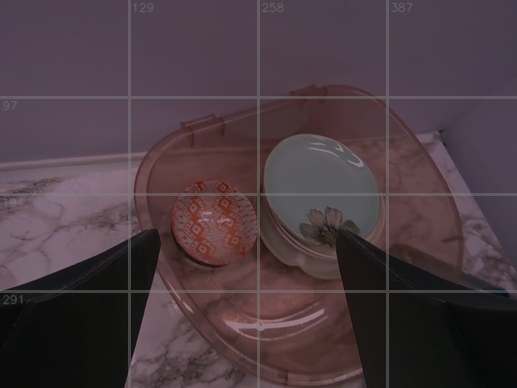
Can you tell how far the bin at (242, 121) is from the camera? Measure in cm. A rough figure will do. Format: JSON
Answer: {"result_cm": 41}
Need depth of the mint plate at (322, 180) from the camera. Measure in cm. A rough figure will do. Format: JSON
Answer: {"result_cm": 51}
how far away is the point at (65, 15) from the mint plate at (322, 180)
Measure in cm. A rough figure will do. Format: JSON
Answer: {"result_cm": 38}
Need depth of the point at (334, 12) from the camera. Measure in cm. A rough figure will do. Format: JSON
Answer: {"result_cm": 37}
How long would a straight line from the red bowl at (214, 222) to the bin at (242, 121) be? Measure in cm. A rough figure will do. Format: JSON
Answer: {"result_cm": 15}
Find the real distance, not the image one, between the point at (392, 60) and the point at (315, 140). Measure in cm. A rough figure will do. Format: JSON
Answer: {"result_cm": 17}
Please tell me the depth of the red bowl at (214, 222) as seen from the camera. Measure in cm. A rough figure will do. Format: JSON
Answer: {"result_cm": 46}
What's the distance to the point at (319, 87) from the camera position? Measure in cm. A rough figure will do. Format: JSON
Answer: {"result_cm": 48}
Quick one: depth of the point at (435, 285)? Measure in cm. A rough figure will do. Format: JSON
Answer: {"result_cm": 8}
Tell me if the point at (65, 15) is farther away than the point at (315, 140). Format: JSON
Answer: {"result": false}
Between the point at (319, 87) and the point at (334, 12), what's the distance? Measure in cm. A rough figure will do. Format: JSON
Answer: {"result_cm": 12}
